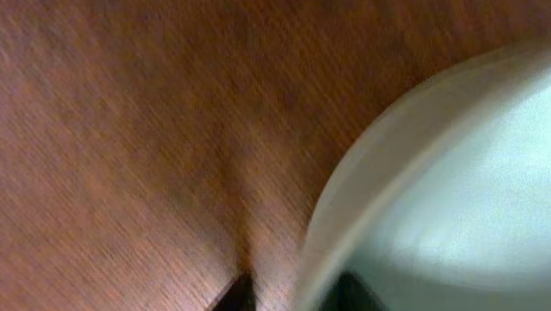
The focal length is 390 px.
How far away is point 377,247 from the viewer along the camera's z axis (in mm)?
89

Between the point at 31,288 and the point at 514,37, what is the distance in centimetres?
12.7

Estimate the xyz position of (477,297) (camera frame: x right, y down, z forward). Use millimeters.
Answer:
(52, 36, 95)

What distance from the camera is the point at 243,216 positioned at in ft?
0.30

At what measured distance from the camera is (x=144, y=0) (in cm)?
7.8

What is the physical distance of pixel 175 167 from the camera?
89 mm

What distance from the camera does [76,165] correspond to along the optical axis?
0.09 metres

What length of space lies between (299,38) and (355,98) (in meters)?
0.02

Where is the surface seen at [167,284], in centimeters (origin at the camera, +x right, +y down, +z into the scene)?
(-2.7, 3.2, 9.8)

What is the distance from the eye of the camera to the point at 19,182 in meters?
0.09

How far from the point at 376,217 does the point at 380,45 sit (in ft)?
0.12

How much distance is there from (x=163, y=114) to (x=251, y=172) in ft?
0.07

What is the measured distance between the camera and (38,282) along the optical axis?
0.315 feet

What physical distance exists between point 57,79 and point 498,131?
9.4cm

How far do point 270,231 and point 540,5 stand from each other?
80 millimetres

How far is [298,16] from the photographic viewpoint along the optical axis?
3.13 inches

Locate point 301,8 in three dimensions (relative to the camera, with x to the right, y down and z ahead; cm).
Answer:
(0.6, -3.0, 7.9)

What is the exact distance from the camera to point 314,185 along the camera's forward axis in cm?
9.1
